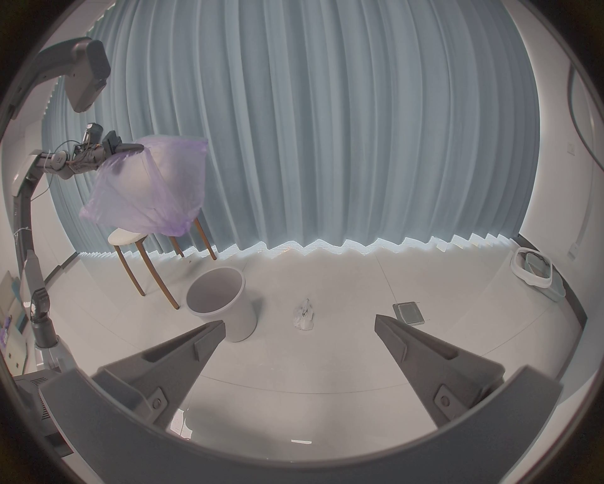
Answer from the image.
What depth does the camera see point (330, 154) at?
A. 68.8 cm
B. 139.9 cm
A. 68.8 cm
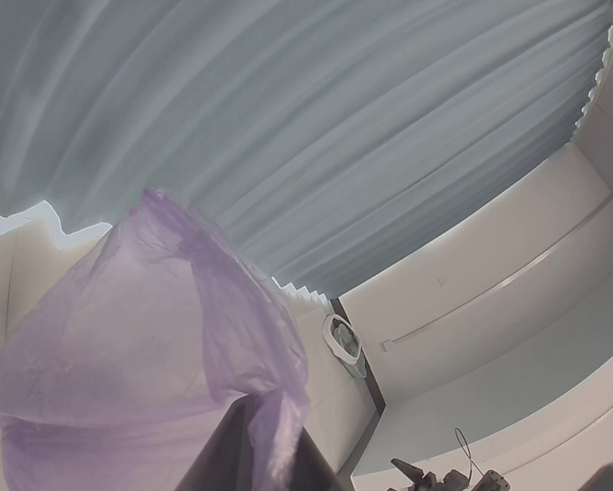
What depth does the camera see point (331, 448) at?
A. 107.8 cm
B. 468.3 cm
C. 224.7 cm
A. 107.8 cm
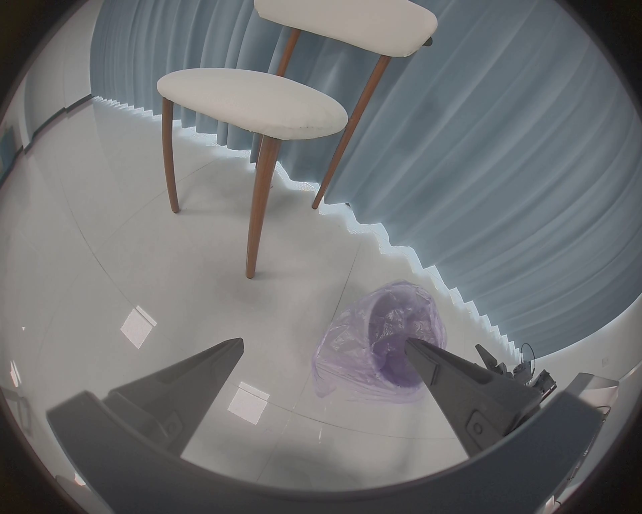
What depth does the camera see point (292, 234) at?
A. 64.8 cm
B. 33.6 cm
A. 64.8 cm
